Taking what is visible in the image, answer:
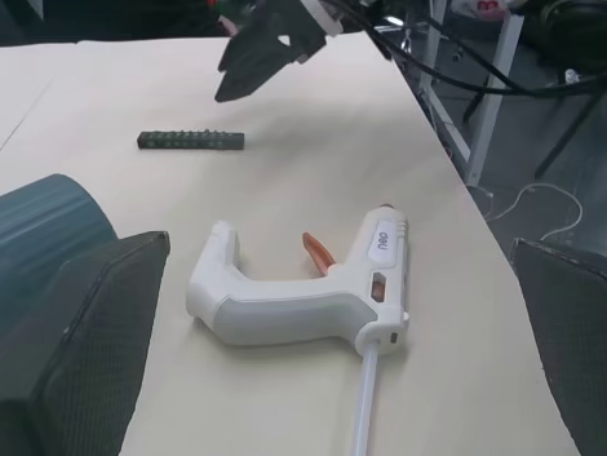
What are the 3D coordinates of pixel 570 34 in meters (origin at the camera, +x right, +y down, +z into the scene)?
(0.190, -0.139, 0.357)

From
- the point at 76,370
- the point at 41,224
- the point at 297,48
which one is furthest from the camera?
the point at 297,48

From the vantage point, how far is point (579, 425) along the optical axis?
0.08 meters

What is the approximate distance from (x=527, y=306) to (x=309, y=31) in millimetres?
364

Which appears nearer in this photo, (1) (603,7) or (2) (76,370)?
(2) (76,370)

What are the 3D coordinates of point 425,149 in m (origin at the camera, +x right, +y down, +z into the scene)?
(0.107, -0.070, 0.446)

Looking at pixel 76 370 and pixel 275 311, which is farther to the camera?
pixel 275 311

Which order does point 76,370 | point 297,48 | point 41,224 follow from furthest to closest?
point 297,48, point 41,224, point 76,370

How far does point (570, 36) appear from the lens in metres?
0.36

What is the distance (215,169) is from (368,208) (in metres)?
0.14

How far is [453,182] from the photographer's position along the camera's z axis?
0.41 m

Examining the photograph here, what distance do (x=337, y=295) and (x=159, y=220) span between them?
0.538 ft

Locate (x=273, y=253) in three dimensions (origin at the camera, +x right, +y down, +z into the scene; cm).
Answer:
(-2.0, 1.7, 34.1)

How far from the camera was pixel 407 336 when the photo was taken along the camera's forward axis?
28.3 cm

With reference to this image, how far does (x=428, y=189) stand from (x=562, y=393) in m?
0.33

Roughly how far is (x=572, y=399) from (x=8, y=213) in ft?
0.91

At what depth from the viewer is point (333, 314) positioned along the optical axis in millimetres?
277

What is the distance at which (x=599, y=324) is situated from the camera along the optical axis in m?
0.07

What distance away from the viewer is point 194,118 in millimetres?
495

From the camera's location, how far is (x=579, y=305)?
7.9 cm

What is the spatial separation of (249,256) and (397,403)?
0.450ft

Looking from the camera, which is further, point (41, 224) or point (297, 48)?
point (297, 48)

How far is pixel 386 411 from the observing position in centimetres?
25.0
